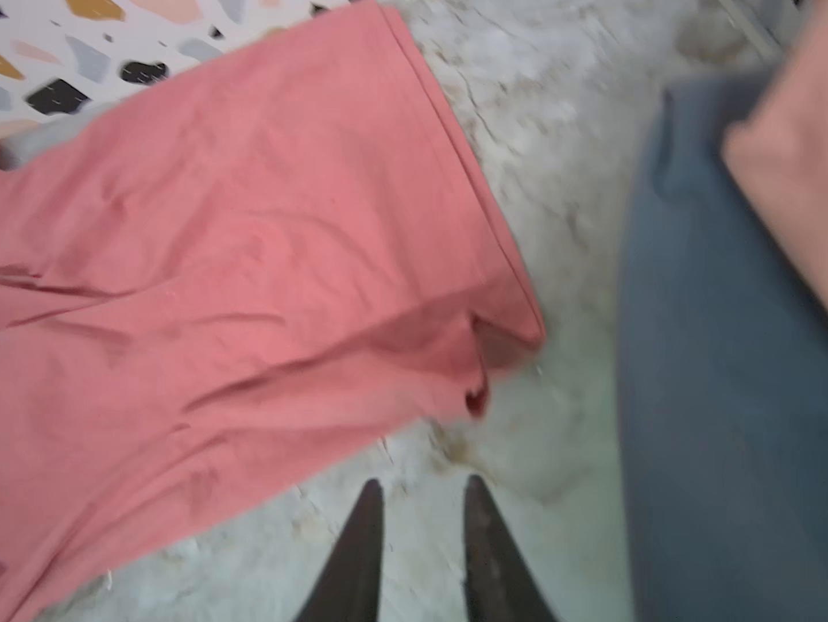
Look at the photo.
What forward advance puts the fingertips level with the cloth near x=174, y=310? Answer in mm. A rough figure will do. Tell me briefly. -> The cloth near x=174, y=310: 184 millimetres.
Is the cloth near x=174, y=310 positioned to the left or right of the gripper in this frame? Tell me briefly. -> The cloth near x=174, y=310? left.
